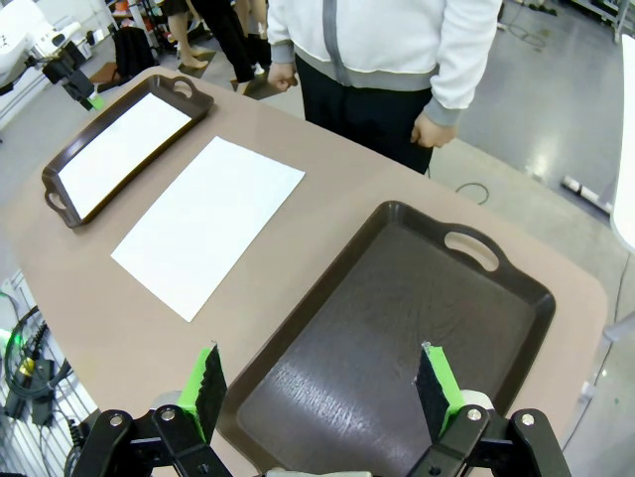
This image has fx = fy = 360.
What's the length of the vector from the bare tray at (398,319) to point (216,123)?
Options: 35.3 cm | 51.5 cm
51.5 cm
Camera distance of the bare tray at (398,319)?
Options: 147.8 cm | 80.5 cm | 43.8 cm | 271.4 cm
43.8 cm
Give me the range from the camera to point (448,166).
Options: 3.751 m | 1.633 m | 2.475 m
1.633 m
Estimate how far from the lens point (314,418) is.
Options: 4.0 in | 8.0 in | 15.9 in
15.9 in
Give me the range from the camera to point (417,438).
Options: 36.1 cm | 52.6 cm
36.1 cm
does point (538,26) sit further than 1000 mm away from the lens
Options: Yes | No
Yes
